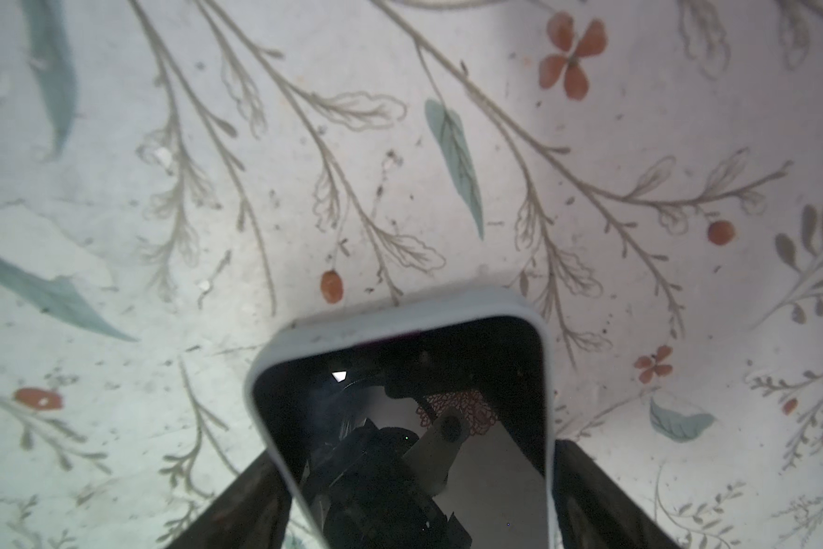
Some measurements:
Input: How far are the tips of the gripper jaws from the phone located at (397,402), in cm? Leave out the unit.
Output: 3.0
